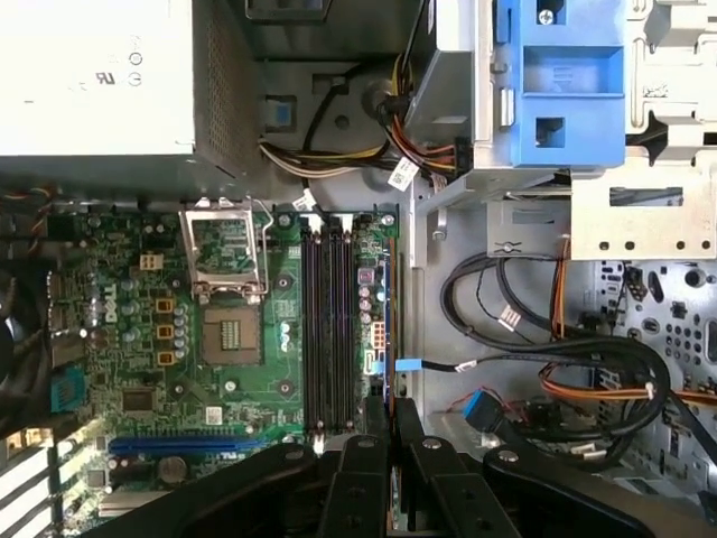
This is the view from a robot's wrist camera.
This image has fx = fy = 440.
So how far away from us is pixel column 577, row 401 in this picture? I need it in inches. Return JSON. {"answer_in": 12.6}
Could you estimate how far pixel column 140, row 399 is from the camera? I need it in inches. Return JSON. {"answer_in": 12.2}
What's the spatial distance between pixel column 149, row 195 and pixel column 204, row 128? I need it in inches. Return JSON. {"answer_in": 5.1}
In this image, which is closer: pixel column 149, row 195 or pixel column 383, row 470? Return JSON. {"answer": "pixel column 383, row 470"}
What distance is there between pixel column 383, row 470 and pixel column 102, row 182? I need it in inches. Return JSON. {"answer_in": 8.4}
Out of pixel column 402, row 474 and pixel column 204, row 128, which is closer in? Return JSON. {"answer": "pixel column 402, row 474"}
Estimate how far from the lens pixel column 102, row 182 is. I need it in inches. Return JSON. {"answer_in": 9.1}
